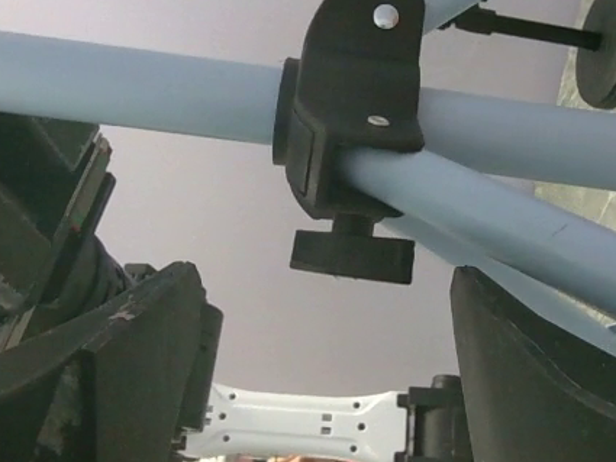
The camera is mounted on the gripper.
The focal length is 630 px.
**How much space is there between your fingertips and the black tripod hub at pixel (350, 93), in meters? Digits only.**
0.043

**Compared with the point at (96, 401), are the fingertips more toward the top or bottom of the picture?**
top

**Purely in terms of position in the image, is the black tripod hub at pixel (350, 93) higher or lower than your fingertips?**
higher

